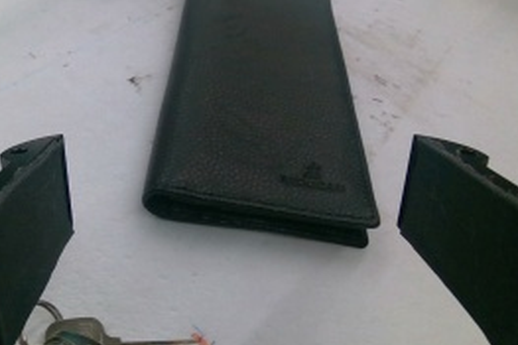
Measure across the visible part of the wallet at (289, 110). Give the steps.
Actual span: about 9.2 cm
Endpoints: (168, 86), (357, 124)
Span in the image = sqrt((357 - 168)^2 + (124 - 86)^2) = 193 px
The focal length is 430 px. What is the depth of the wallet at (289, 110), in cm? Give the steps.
Distance from the camera = focal length * actual span / span in the image = 430 * 9.2 / 193 = 20.5 cm
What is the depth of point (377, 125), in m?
0.230
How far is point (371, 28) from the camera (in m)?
0.291
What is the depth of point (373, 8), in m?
0.310
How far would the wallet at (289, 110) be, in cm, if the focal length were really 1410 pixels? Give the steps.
Distance from the camera = focal length * actual span / span in the image = 1410 * 9.2 / 193 = 67.2 cm
